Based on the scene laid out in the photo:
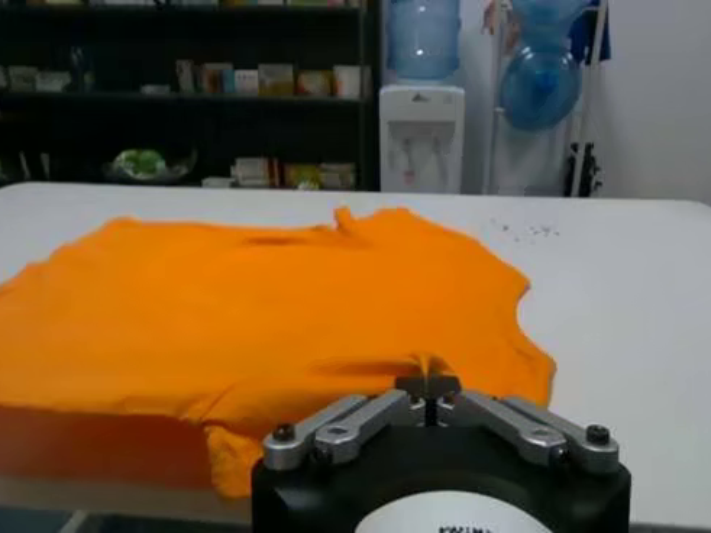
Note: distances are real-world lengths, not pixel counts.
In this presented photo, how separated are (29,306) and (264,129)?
178.3 cm

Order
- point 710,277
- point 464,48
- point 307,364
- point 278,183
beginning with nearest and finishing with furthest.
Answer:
1. point 307,364
2. point 710,277
3. point 464,48
4. point 278,183

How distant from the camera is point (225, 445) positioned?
277 mm

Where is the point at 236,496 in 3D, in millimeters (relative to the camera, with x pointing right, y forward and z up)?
(-66, 270, -128)

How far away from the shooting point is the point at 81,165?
7.465 ft

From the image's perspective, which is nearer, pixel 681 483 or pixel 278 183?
pixel 681 483

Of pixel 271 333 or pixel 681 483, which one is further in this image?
pixel 271 333

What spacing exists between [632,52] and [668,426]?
1.940m

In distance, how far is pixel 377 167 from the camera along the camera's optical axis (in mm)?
2030

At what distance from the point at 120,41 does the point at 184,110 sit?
375 mm

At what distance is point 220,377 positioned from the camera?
1.127 feet

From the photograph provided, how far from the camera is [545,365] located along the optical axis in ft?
1.156

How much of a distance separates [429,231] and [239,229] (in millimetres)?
253

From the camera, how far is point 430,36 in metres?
1.624

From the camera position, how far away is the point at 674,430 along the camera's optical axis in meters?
0.293

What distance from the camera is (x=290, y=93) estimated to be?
1.962 metres

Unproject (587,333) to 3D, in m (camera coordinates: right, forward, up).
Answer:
(0.206, 0.401, -0.060)
